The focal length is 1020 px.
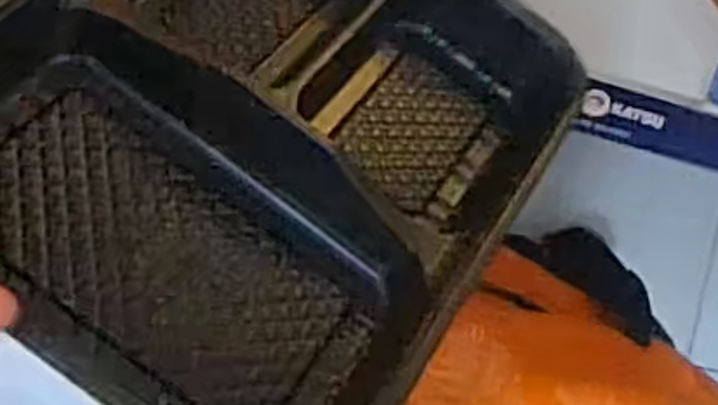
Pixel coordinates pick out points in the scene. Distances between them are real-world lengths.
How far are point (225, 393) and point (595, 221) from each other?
1.271 meters

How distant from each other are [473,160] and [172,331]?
0.132 m

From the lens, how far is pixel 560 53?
38.7cm

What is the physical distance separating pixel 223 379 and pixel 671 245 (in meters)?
1.271

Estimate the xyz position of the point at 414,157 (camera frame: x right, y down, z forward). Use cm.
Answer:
(2.1, -1.7, 37.8)

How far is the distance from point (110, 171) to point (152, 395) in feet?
0.240

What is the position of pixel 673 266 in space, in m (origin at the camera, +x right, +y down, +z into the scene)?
(0.467, 0.097, 1.475)

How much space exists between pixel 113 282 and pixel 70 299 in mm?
14

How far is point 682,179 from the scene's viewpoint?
57.18 inches

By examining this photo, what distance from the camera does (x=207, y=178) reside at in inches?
13.47

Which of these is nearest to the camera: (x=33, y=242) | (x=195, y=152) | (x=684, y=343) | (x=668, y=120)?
(x=33, y=242)

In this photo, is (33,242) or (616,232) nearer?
(33,242)

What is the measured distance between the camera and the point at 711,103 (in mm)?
568

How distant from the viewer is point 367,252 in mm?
346

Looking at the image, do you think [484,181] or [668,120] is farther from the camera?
[668,120]

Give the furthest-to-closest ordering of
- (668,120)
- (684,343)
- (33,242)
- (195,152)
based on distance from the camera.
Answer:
(684,343), (668,120), (195,152), (33,242)

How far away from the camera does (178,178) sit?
0.338 meters

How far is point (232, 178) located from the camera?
1.135 feet

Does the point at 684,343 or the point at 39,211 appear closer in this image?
the point at 39,211

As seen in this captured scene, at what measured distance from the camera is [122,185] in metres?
0.329

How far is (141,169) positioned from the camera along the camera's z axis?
334 mm

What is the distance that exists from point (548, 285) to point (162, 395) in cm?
33.0

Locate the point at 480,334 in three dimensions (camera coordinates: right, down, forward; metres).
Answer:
(0.051, 0.055, 0.428)
